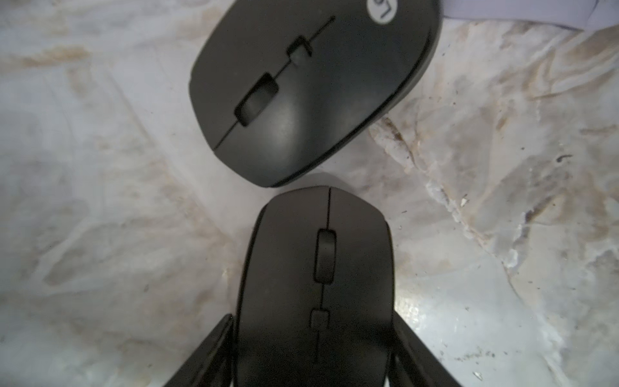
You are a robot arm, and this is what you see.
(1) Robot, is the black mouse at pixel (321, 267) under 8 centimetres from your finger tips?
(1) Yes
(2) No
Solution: (1) Yes
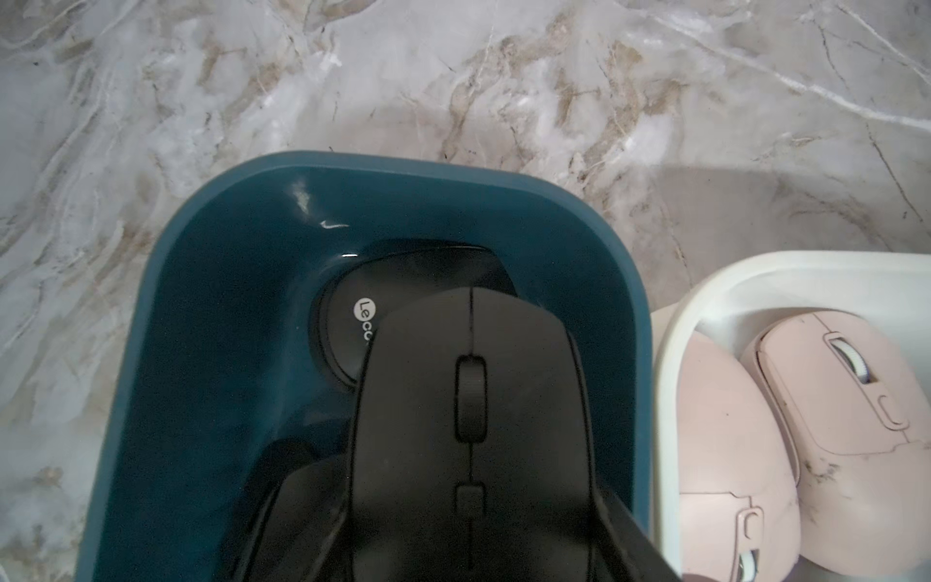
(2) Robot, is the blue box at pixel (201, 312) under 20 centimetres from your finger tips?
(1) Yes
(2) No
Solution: (1) Yes
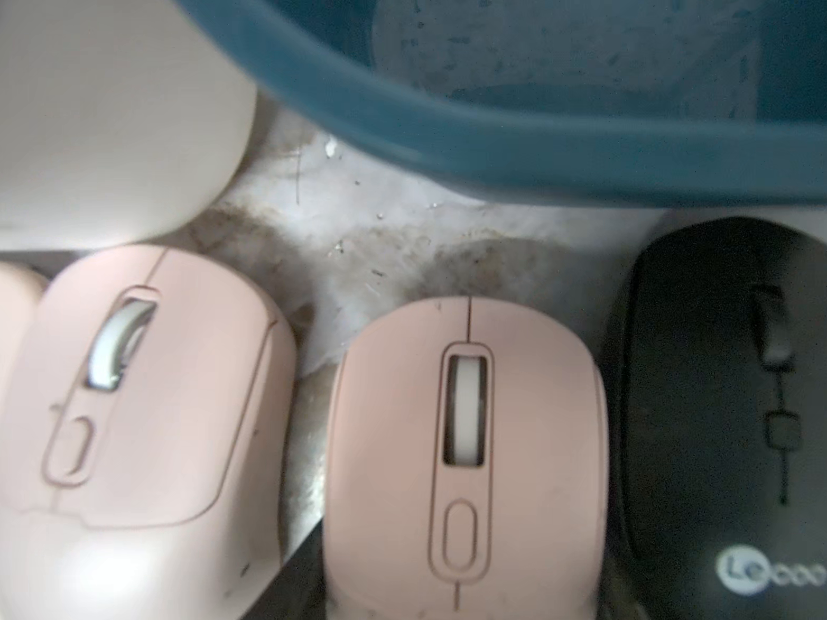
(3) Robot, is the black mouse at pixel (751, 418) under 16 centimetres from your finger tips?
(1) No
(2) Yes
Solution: (2) Yes
